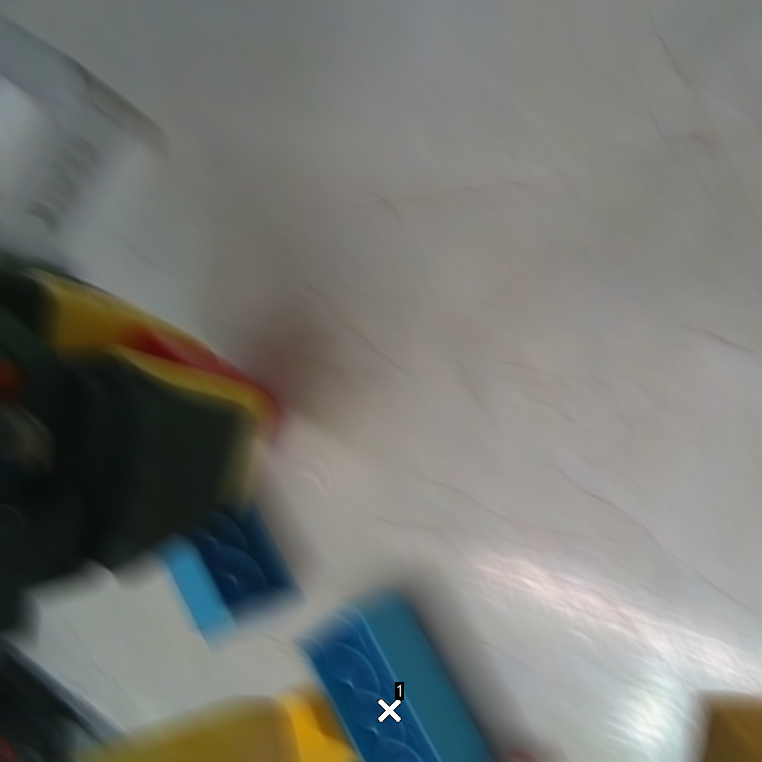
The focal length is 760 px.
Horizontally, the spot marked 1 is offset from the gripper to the left.
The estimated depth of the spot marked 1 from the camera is 23.4 cm.
